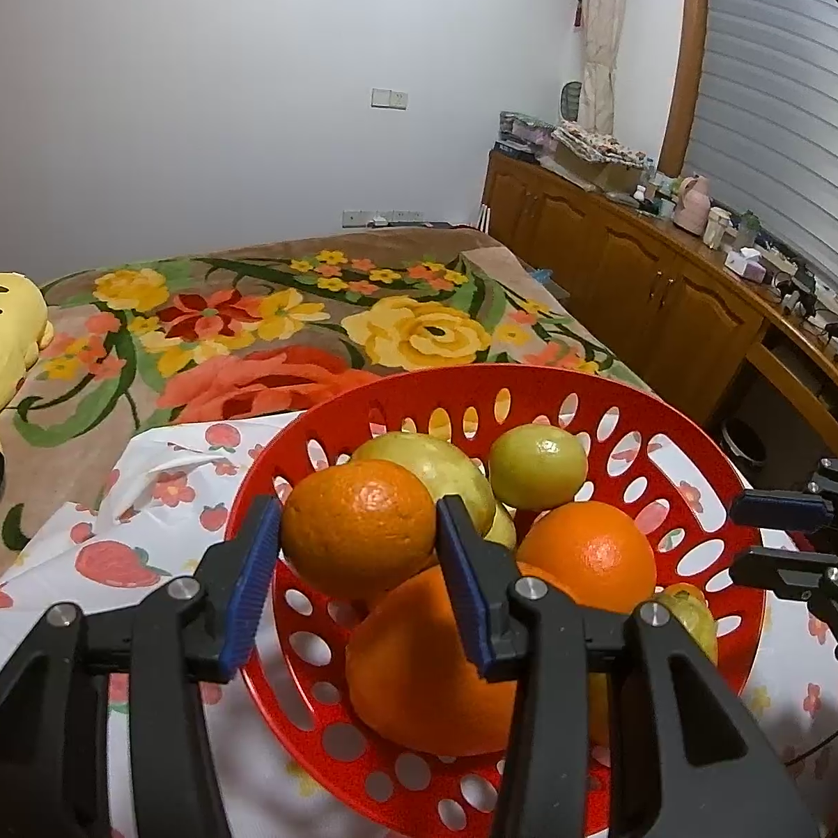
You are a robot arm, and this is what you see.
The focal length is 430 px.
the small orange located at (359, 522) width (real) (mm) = 41
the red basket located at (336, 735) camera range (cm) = 10.4
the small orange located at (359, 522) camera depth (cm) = 10.0
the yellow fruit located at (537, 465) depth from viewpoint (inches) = 7.8
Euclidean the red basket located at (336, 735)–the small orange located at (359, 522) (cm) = 7.8
